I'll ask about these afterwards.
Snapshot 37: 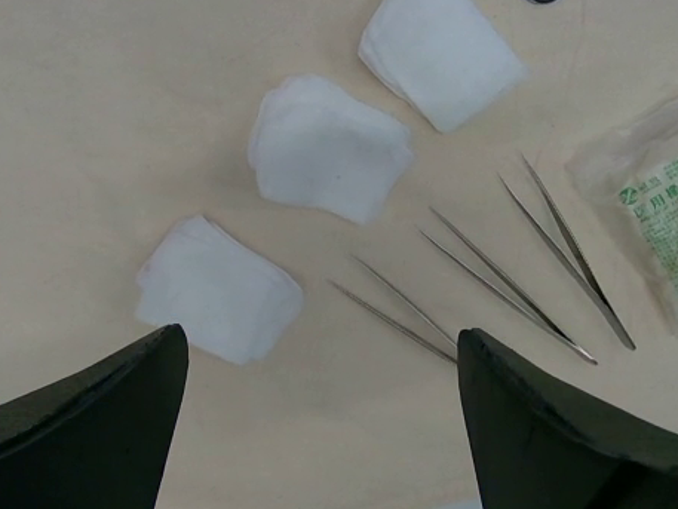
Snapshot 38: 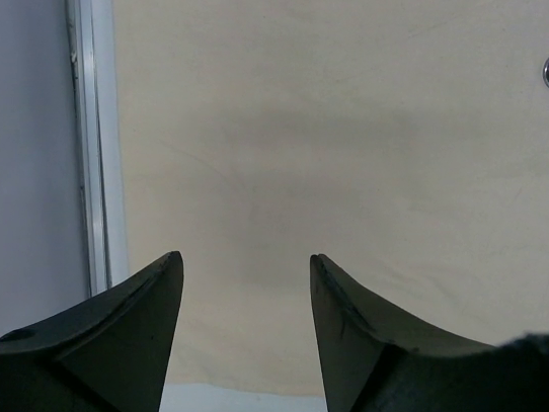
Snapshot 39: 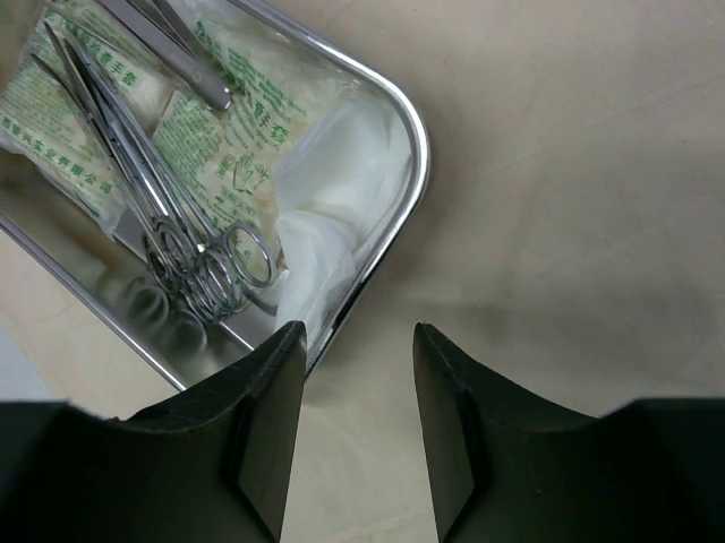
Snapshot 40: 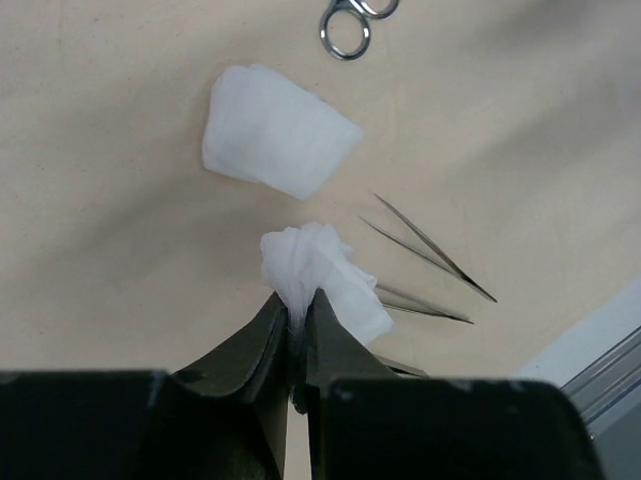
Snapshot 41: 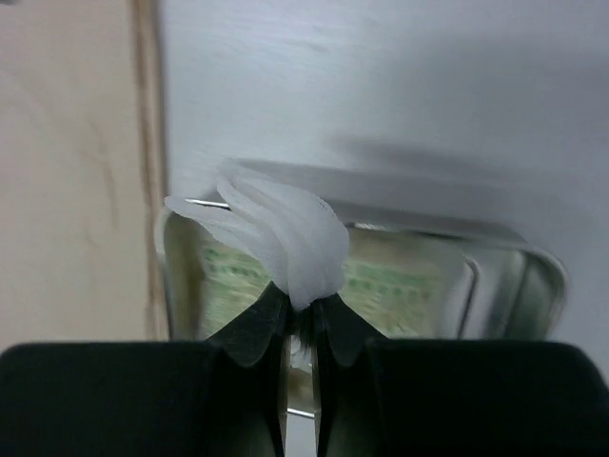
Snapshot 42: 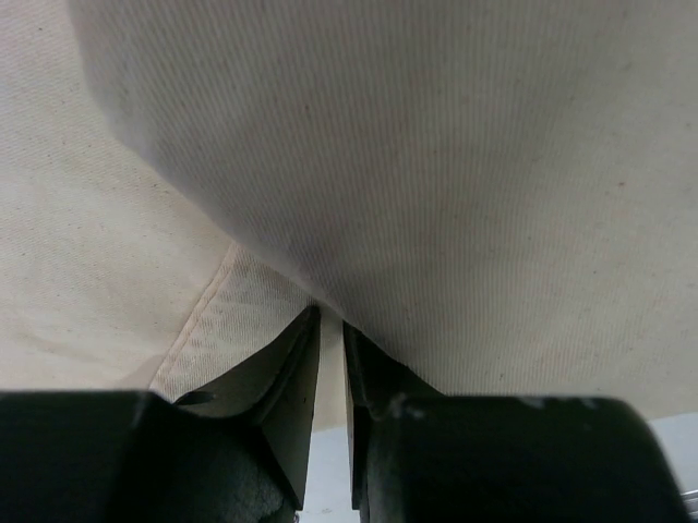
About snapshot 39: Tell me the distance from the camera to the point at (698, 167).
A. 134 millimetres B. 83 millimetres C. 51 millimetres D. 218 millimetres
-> A.
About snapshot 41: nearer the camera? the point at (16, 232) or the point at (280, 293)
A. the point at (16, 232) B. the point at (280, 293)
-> B.
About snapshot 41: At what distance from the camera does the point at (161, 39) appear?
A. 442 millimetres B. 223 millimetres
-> B.
